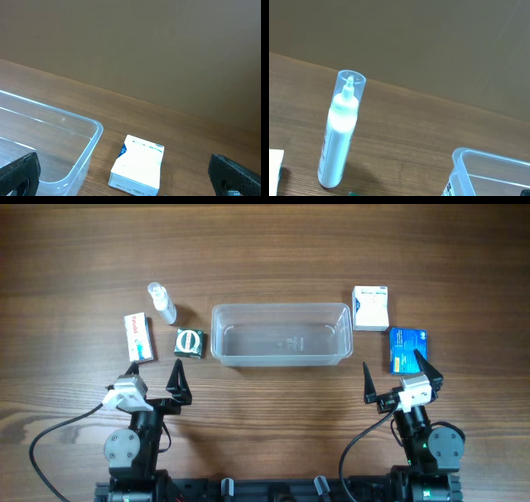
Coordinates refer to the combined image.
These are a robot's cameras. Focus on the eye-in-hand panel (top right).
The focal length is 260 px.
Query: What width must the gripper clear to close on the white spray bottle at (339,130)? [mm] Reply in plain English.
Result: Around 29 millimeters, I'd say.
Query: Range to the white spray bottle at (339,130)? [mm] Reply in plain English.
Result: About 262 millimeters from the camera.
